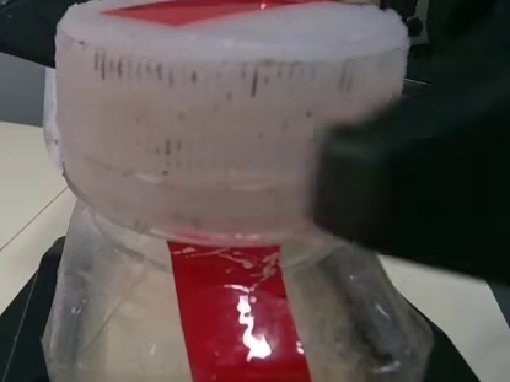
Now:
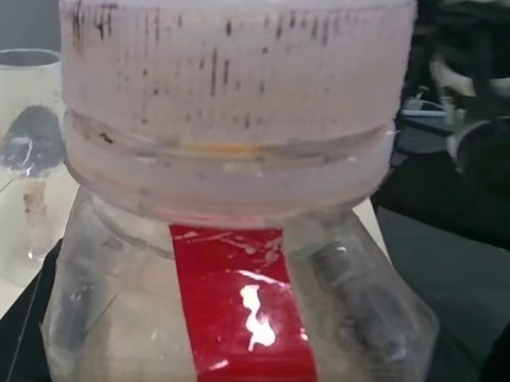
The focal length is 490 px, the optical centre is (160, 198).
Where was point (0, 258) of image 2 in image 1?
hidden
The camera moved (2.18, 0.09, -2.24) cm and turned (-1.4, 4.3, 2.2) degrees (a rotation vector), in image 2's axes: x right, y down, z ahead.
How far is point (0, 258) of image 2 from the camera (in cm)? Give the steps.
In image 1: hidden, so can't triangulate
Depth ≈ 41.8 cm
